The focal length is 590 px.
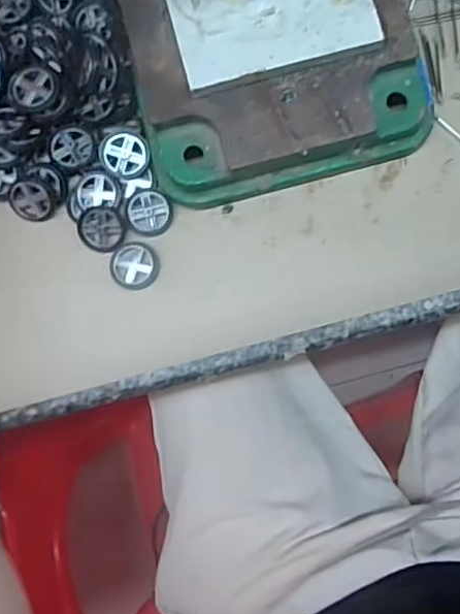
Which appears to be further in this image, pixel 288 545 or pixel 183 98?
pixel 288 545

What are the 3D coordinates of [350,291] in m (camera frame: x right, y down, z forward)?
(0.072, -0.010, 0.344)

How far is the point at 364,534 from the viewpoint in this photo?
45.3cm

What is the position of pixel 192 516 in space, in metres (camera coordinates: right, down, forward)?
(-0.024, 0.153, 0.470)

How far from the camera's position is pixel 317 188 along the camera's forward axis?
13.70 inches

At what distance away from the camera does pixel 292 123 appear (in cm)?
30.9

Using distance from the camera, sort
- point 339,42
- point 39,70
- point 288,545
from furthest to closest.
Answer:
point 288,545 > point 39,70 > point 339,42

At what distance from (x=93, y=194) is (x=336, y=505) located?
312 millimetres

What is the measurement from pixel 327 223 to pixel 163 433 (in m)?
0.250

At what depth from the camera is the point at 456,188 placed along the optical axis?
0.338 metres

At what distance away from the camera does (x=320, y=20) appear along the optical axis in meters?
0.297

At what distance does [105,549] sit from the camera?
30.16 inches

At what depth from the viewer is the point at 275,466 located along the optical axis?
48.0cm

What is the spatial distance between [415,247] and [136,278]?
16.4 cm

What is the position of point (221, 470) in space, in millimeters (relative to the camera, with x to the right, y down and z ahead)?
(-3, 120, 470)

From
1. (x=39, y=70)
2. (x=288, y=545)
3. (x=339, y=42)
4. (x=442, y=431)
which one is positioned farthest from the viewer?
(x=442, y=431)

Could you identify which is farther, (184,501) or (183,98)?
(184,501)

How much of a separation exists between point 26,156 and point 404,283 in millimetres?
235

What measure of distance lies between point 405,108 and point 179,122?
127 millimetres

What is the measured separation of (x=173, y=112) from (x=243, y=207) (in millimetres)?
70

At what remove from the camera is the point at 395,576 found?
0.405 meters

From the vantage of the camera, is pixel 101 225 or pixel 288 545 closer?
pixel 101 225

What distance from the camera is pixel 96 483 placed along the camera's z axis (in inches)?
30.63
